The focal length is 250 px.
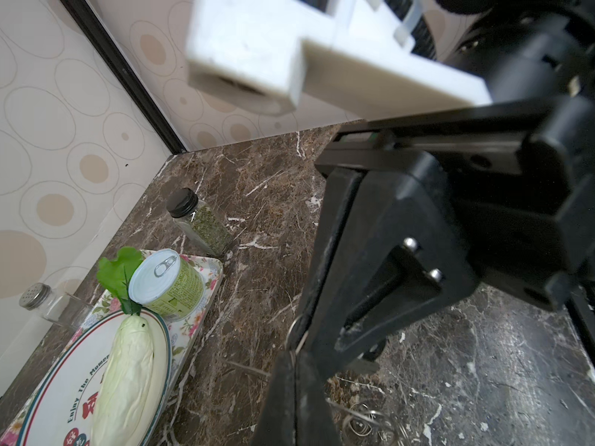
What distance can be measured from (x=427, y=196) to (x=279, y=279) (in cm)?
28.1

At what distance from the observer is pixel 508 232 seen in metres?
0.082

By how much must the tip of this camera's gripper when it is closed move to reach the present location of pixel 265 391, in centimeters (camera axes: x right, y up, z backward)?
(-3.3, -11.8, -17.0)

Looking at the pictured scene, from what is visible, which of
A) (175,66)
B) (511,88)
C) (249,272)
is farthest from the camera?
(175,66)

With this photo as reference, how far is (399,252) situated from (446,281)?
0.078 ft

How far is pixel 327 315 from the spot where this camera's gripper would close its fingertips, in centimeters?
2.1

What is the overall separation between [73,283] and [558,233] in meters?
0.660

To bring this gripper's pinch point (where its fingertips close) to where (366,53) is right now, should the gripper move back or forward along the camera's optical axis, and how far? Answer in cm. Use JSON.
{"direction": "back", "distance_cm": 2.9}

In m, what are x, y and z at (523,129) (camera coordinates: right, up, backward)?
(0.060, 0.024, -0.068)

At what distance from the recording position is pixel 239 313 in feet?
1.083

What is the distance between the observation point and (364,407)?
0.768 feet

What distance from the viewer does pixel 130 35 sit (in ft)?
1.766

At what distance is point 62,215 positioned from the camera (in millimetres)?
480

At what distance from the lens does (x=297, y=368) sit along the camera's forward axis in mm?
83

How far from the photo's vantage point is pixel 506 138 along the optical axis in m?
0.070

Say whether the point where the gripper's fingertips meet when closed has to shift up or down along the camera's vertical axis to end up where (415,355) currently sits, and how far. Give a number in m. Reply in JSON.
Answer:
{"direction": "down", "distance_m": 0.072}

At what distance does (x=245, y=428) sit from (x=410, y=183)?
0.282 metres

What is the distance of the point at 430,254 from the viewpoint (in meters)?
0.093

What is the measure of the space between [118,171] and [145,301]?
0.420 meters

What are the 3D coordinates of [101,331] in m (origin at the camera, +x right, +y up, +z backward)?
(-0.280, -0.145, -0.351)

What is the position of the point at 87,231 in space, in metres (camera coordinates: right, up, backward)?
(-0.443, -0.017, -0.519)

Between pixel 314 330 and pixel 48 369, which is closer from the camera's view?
pixel 314 330

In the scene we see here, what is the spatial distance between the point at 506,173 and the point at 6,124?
661 millimetres

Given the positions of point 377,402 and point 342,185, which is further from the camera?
point 377,402

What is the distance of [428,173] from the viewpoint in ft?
0.267

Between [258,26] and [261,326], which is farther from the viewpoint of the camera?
[261,326]

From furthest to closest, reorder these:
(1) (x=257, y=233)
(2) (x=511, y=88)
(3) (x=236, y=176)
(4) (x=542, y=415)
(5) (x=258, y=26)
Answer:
(3) (x=236, y=176) > (1) (x=257, y=233) > (4) (x=542, y=415) > (2) (x=511, y=88) > (5) (x=258, y=26)
